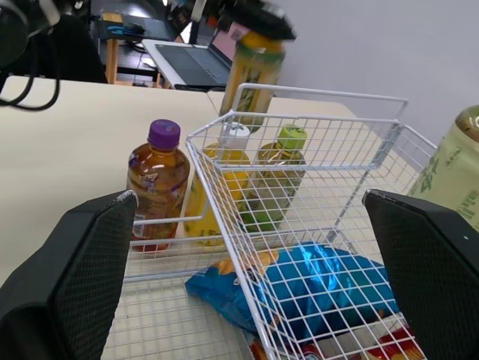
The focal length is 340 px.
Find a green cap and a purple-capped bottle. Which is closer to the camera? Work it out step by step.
Green cap: at (293, 136), depth ≈ 35.4 cm
Purple-capped bottle: at (158, 167), depth ≈ 31.7 cm
Comparison: 31.7 < 35.4
Answer: purple-capped bottle
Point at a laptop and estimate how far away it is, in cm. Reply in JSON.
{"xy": [203, 67], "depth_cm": 115.1}
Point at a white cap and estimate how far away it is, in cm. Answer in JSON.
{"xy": [239, 135], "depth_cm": 32.2}
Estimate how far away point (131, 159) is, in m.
0.32
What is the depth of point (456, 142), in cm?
18.6
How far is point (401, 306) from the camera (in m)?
0.08
